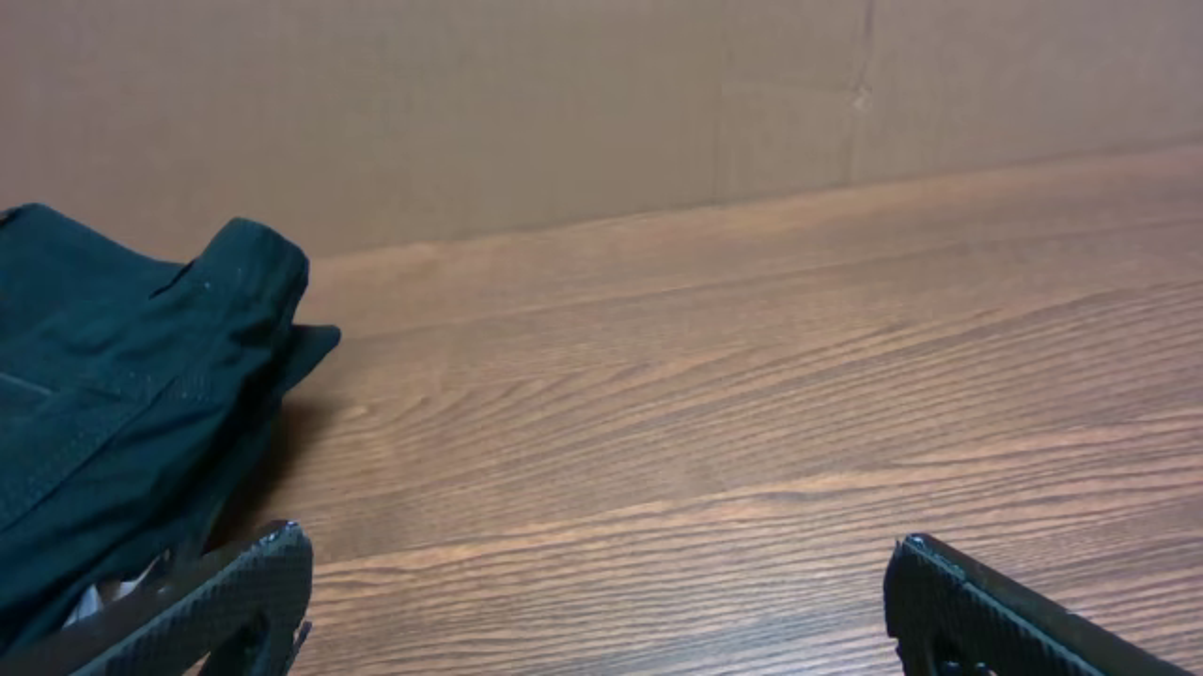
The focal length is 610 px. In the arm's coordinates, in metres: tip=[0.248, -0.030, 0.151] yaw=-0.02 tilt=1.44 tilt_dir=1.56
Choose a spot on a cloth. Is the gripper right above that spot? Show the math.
Cloth: pixel (156, 353)
Spot straight below the gripper: below the picture
Offset right in the picture ≈ -0.194 m
Offset up in the picture ≈ 0.151 m
Picture right, in the arm's axes = (cos(yaw), sin(yaw)) = (cos(-0.02), sin(-0.02)) = (1.000, -0.020)
Picture up, in the arm's axes = (-sin(yaw), cos(yaw)) = (0.020, 1.000)
Move = offset right * picture right + offset up * picture up = -0.194 * (1.000, -0.020) + 0.151 * (0.020, 1.000) = (-0.191, 0.155) m
New position = tip + move = (0.248, -0.030) + (-0.191, 0.155) = (0.057, 0.125) m
Distance to move = sqrt((-0.191)^2 + 0.155^2) = 0.246 m
Lined up (within 0.02 m)? 0.246 >= 0.02, so no
